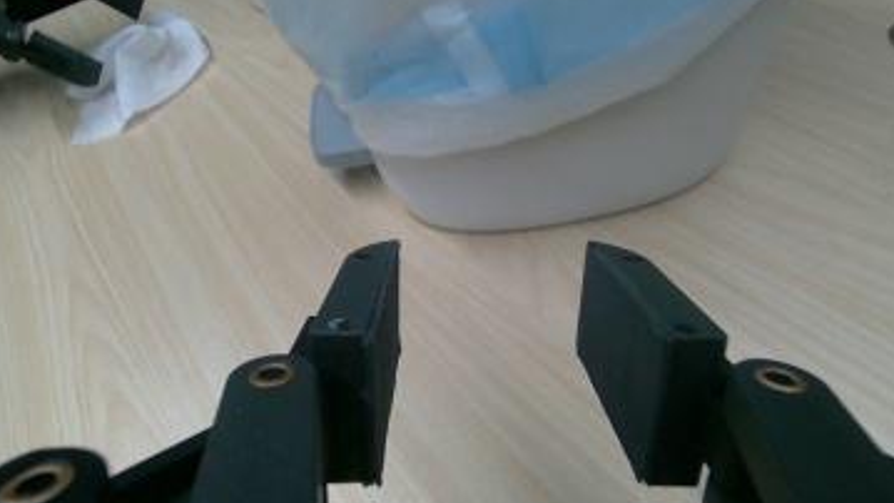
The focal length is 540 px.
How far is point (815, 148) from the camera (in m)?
0.261
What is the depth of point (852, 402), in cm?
18.6
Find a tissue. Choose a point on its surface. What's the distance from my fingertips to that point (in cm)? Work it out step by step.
Where the fingertips would meet: at (480, 275), depth ≈ 11.2 cm
Tissue: at (153, 53), depth ≈ 38.9 cm
Ahead = object depth - fingertip depth = 38.9 - 11.2 = 27.7 cm
Right of the fingertips ≈ -21.5 cm
Down from the fingertips ≈ -14.4 cm
Total distance = √(ahead² + right² + down²) = √(27.7² + (-21.5)² + (-14.4)²) = 37.9 cm
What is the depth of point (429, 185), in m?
0.234
